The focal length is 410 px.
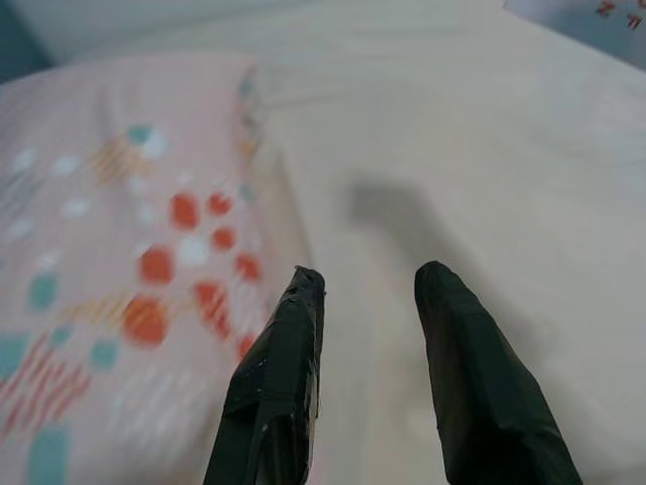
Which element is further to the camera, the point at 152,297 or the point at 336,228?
the point at 336,228

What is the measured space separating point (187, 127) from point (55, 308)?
0.698 ft

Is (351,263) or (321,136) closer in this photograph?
(351,263)

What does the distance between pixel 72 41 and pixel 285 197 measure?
0.67 meters

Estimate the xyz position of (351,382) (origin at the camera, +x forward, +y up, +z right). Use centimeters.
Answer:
(35.4, -11.8, 2.2)

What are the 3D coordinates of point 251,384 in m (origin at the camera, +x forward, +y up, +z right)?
(0.067, -0.023, -0.012)

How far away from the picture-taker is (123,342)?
0.858 feet

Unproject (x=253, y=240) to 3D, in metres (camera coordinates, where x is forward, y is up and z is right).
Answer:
(0.358, 0.003, -0.063)

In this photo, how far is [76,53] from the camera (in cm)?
84.0

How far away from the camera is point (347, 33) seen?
0.78 meters

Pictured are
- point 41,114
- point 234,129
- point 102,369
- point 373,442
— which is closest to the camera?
point 102,369

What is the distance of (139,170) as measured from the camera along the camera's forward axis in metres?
0.35

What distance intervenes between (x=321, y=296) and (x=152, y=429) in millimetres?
202

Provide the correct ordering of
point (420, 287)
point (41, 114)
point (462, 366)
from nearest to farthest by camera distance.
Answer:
point (462, 366)
point (420, 287)
point (41, 114)

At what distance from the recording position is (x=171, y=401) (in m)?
0.26

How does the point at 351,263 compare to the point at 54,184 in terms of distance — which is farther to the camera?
the point at 351,263

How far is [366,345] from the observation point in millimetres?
371

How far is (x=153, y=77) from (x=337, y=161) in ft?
0.75

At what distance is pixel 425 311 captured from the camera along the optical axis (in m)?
0.10

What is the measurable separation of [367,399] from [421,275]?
26.8 cm

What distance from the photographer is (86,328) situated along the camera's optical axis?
0.26m

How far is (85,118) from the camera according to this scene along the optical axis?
38.5 centimetres

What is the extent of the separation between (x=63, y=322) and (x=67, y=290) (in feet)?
0.08
